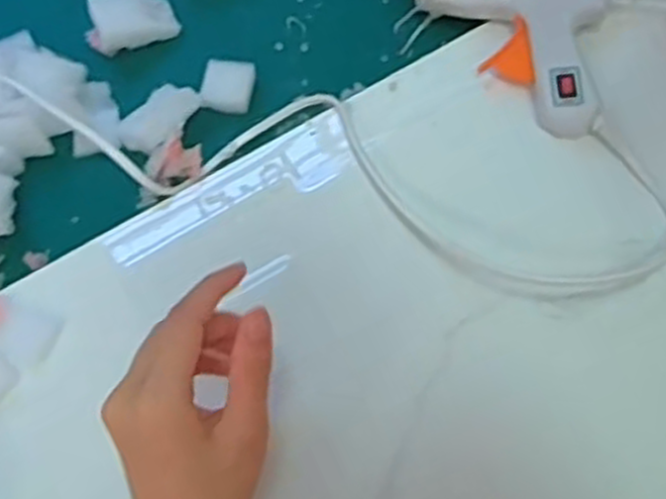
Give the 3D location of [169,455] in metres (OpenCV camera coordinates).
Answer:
(-0.063, 0.081, 0.316)

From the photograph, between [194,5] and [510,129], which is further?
[194,5]

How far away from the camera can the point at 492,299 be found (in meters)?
0.42

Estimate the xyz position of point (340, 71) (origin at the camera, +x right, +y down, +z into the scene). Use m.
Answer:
(0.006, -0.112, 0.501)

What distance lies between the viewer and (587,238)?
0.43m

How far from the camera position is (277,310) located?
0.44 metres

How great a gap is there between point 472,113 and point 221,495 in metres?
0.26

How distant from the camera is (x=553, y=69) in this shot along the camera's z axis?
0.45m

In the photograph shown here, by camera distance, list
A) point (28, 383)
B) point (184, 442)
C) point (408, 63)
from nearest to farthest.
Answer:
point (184, 442), point (28, 383), point (408, 63)

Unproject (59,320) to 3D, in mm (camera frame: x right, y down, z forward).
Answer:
(-147, 38, 443)

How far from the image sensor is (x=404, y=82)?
18.79 inches

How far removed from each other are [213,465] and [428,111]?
9.66 inches

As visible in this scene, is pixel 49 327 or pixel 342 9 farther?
pixel 342 9

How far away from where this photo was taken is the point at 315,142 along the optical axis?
1.541 ft

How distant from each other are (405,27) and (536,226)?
160 mm

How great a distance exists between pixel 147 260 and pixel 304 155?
0.11 meters

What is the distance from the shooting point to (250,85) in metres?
0.49

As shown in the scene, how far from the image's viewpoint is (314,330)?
0.43 meters

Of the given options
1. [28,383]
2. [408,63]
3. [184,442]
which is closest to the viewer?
[184,442]

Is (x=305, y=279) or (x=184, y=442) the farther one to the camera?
(x=305, y=279)

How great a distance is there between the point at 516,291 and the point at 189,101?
0.22m

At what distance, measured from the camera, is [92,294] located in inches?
17.62

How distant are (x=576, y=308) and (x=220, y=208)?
0.21 m
